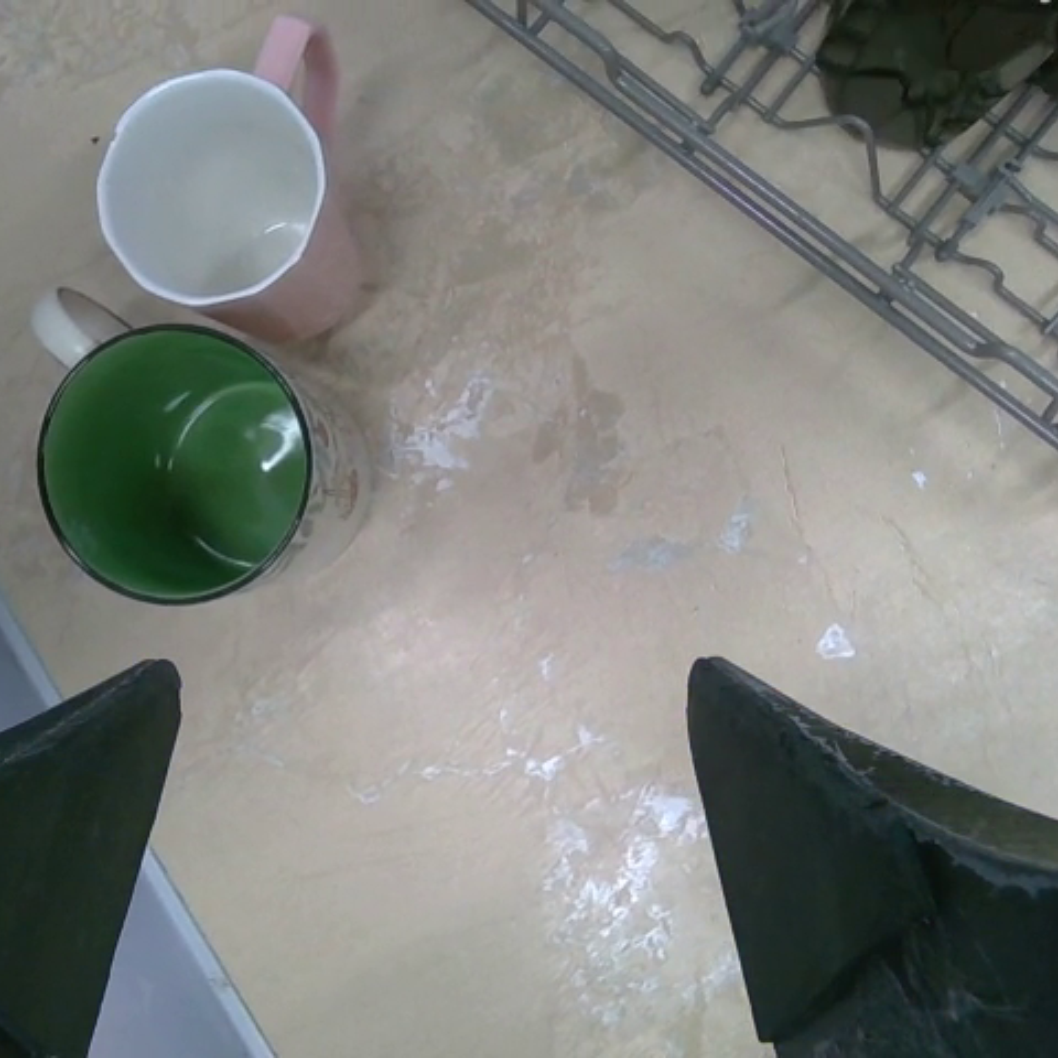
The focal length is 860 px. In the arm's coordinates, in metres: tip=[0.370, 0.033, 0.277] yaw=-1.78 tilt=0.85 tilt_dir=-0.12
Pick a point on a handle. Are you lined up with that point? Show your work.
Handle: at (73, 320)
Spot straight below the gripper: (510, 597)
Error right in the image: about -0.162 m
Error up in the image: about 0.110 m
Image right, in the arm's axes = (cos(yaw), sin(yaw)) = (cos(-1.78), sin(-1.78)) = (-0.208, -0.978)
Image up, in the arm's axes = (-sin(yaw), cos(yaw)) = (0.978, -0.208)
Move = error right * image right + error up * image up = -0.162 * (-0.208, -0.978) + 0.110 * (0.978, -0.208) = (0.141, 0.136) m
Target = tip + move = (0.370, 0.033) + (0.141, 0.136) = (0.511, 0.169) m
Length of the move = sqrt(0.141^2 + 0.136^2) = 0.196 m
Lined up (within 0.02 m)? 0.196 >= 0.02, so no
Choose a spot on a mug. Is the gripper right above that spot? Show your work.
Mug: at (214, 188)
Spot straight below the gripper: (510, 597)
Error right in the image: about -0.121 m
Error up in the image: about 0.173 m
Image right, in the arm's axes = (cos(yaw), sin(yaw)) = (cos(-1.78), sin(-1.78)) = (-0.208, -0.978)
Image up, in the arm's axes = (-sin(yaw), cos(yaw)) = (0.978, -0.208)
Move = error right * image right + error up * image up = -0.121 * (-0.208, -0.978) + 0.173 * (0.978, -0.208) = (0.194, 0.082) m
Target = tip + move = (0.370, 0.033) + (0.194, 0.082) = (0.564, 0.115) m
Length of the move = sqrt(0.194^2 + 0.082^2) = 0.211 m
Lined up (within 0.02 m)? 0.211 >= 0.02, so no
